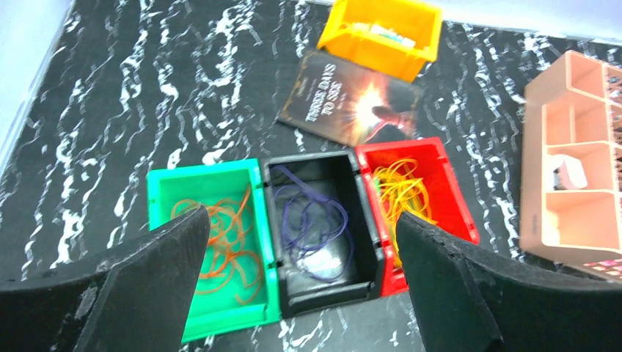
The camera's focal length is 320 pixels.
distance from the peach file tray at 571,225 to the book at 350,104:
37 cm
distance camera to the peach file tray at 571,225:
46 cm
